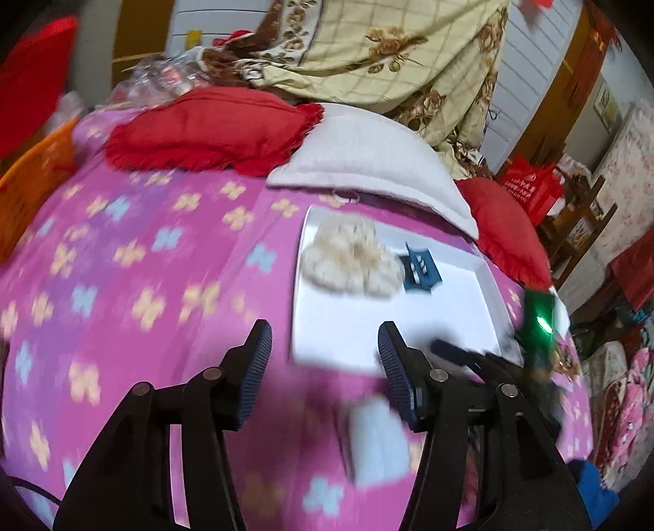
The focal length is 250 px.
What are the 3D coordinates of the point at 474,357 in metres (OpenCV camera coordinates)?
(0.153, 0.092, 0.211)

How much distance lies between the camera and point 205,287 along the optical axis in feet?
0.80

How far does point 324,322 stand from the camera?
263 millimetres

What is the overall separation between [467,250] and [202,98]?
0.60 m

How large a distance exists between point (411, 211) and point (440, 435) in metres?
0.47

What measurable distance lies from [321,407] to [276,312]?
106 mm

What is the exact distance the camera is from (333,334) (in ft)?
0.84

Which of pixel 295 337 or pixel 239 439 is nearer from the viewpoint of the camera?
pixel 239 439

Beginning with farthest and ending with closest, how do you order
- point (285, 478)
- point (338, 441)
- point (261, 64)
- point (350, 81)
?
point (350, 81) → point (261, 64) → point (338, 441) → point (285, 478)

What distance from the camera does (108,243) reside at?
0.23 meters

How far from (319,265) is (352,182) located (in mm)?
187

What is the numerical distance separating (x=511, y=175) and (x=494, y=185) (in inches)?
30.13

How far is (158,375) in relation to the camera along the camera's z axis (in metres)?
0.17

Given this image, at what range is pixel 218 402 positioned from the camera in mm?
66

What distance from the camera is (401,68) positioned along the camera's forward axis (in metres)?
0.63

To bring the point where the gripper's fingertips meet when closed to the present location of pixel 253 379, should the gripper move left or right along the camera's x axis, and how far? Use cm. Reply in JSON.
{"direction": "left", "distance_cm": 2.6}

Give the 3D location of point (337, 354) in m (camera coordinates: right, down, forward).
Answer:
(0.014, 0.088, 0.244)

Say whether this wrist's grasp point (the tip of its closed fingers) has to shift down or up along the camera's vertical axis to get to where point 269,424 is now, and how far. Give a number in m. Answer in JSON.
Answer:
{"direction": "down", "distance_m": 0.100}

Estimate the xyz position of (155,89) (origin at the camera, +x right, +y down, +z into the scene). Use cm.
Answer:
(-48.4, -51.4, 46.6)

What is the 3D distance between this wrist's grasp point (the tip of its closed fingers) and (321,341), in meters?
0.12

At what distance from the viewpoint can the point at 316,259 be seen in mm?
278

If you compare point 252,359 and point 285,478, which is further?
point 285,478

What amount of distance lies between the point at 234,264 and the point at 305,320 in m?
0.10

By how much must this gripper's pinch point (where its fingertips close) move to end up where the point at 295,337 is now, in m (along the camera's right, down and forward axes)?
(-0.027, 0.033, 0.105)

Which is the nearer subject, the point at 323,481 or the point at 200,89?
the point at 323,481

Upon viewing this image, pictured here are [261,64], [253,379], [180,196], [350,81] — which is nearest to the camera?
[253,379]

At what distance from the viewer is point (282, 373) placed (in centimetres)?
21.6
